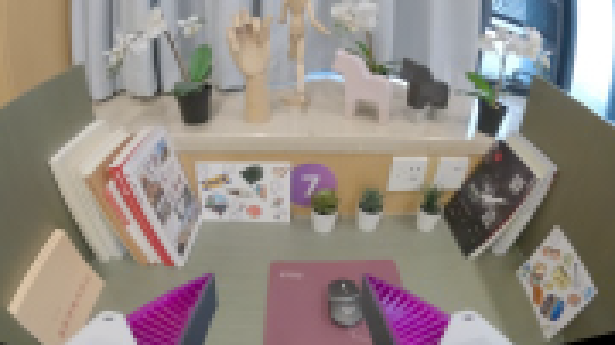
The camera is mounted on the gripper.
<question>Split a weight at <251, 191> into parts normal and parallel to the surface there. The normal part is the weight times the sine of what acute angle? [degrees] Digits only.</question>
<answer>9</answer>
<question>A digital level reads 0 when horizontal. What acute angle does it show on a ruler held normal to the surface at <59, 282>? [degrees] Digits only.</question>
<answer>10</answer>
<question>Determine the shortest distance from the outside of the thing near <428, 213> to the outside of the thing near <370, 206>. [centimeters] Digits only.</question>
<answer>9.8</answer>
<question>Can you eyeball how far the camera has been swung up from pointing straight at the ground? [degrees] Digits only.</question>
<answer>57</answer>
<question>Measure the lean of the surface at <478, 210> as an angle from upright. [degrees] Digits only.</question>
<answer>26</answer>
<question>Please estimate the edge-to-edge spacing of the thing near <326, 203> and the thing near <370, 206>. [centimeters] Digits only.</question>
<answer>5.0</answer>
